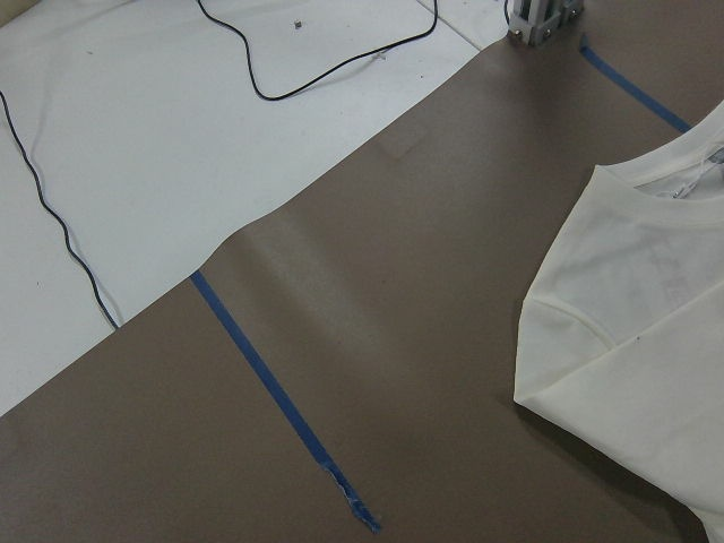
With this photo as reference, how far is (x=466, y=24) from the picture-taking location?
643 mm

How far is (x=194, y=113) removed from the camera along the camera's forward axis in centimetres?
65.5

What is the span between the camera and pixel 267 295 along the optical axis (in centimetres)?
43.7

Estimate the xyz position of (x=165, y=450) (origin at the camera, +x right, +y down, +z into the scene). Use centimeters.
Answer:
(-15.1, 13.5, 40.4)

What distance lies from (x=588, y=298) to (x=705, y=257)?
3.68 inches

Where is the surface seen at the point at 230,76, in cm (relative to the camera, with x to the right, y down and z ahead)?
(-16.8, -25.2, 66.9)

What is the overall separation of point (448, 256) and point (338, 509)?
0.208 m

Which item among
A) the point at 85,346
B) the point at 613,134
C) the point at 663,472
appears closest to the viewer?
the point at 663,472

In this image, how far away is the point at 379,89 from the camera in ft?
2.055

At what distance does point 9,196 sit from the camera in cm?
64.9

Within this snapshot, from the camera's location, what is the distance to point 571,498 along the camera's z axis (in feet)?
1.155

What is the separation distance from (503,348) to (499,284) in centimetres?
5.1

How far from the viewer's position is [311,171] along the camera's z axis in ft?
1.964

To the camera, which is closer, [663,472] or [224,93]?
[663,472]

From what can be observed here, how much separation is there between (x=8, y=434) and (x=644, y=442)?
0.485 m

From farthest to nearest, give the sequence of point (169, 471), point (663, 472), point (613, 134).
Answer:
point (613, 134) → point (169, 471) → point (663, 472)

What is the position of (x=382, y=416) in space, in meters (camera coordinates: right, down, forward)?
(0.015, 0.105, 0.389)

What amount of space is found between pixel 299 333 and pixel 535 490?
0.206 metres

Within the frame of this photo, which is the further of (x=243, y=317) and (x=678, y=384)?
(x=243, y=317)

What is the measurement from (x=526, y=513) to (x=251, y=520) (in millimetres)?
192

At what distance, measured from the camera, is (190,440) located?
1.324 ft

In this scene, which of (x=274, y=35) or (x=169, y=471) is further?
(x=274, y=35)

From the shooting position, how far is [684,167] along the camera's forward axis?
42.3 cm
